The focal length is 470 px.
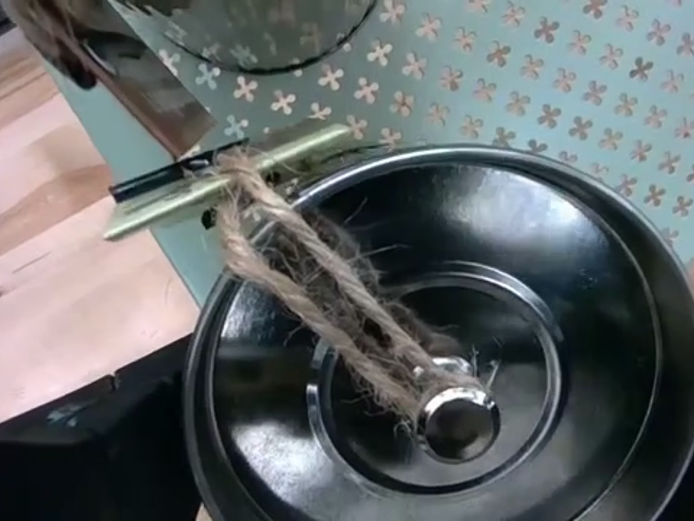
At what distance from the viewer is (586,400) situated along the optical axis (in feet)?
0.27

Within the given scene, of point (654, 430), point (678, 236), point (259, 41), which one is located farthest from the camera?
point (678, 236)

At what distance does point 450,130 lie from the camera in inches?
5.74

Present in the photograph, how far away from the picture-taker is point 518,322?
81mm

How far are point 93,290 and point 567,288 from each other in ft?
0.94

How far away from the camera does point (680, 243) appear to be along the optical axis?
15.7 centimetres

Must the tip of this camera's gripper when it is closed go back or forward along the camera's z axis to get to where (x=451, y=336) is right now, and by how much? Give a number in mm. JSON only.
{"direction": "back", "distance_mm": 28}

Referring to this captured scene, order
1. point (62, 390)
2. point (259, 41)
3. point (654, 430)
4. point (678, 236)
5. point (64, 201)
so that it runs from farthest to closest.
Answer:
point (62, 390)
point (64, 201)
point (678, 236)
point (259, 41)
point (654, 430)

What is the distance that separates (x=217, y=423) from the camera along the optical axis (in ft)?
0.27

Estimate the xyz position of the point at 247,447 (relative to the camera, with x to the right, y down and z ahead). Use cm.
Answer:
(-1.7, 3.3, 8.3)

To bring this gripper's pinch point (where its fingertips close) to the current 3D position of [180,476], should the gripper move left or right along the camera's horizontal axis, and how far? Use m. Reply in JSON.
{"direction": "left", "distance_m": 0.043}

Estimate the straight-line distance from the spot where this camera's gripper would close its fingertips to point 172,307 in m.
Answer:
0.23

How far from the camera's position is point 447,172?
7.6 centimetres

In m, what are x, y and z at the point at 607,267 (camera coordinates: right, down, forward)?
(0.045, 0.001, 0.079)

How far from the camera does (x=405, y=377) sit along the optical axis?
75 millimetres

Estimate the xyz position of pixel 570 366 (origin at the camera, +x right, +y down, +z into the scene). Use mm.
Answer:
(40, 19, 82)

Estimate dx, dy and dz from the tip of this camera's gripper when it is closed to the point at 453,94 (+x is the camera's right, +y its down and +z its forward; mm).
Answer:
(17, -71, 34)

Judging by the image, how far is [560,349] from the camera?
0.08 m

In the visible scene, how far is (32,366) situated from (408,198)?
318 mm

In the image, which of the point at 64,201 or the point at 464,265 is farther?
the point at 64,201

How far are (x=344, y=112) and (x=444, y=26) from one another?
0.127 feet

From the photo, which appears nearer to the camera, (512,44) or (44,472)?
(44,472)

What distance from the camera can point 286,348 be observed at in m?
0.08

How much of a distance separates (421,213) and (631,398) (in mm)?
51

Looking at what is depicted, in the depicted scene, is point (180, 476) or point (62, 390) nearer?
point (180, 476)

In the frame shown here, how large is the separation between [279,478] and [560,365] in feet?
0.18

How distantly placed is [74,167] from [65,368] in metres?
0.13
